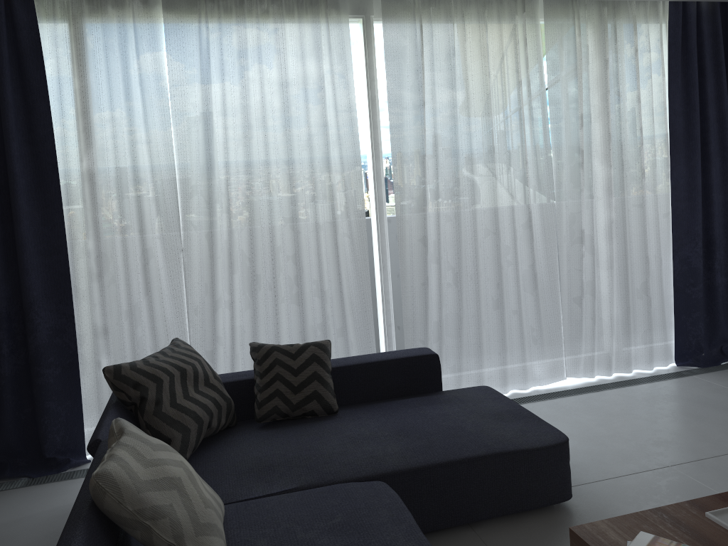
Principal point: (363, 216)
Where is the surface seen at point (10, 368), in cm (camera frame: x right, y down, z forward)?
(-190, 81, 337)

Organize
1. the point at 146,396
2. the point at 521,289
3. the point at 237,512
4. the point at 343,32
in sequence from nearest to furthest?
1. the point at 237,512
2. the point at 146,396
3. the point at 343,32
4. the point at 521,289

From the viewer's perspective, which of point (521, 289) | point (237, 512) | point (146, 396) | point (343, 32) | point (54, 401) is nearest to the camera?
point (237, 512)

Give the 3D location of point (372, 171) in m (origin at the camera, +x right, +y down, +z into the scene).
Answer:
(0.06, -0.29, 4.00)

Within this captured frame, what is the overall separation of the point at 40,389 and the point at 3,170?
3.92 ft

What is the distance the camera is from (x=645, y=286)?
4.34 m

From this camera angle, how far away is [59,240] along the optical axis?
3418mm

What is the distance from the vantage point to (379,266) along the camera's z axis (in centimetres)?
402

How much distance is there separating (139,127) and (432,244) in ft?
6.21

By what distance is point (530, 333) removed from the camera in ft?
13.7

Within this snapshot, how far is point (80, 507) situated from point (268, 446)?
108 centimetres

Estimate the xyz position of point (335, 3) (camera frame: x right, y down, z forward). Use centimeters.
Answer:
(-17, -131, 384)

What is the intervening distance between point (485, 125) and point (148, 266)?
7.30ft

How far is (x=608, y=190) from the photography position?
425 centimetres

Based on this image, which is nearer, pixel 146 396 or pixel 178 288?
pixel 146 396

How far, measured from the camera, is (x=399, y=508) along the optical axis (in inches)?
84.0

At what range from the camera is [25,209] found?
335 centimetres

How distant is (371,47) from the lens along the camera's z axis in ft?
13.1

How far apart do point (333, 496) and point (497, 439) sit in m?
0.78

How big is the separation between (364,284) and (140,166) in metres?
1.49

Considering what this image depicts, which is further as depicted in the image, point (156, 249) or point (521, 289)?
point (521, 289)

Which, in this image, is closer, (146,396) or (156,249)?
(146,396)

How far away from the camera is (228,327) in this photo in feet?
12.2
